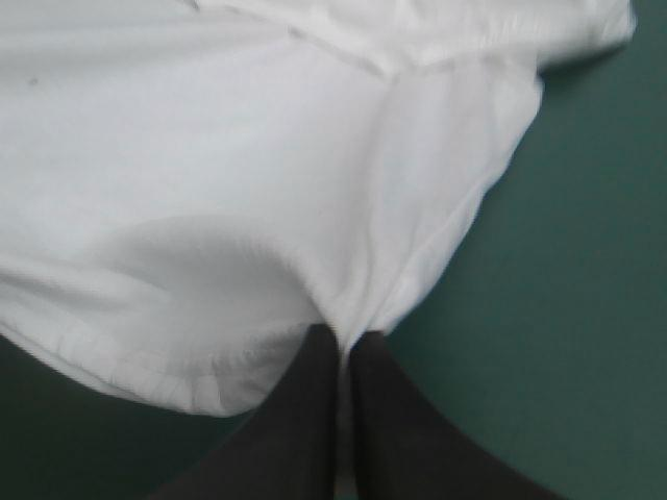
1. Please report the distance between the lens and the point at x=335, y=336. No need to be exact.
4 inches
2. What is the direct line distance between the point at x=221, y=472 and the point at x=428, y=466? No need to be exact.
1 inch
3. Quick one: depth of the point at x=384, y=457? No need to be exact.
3 inches
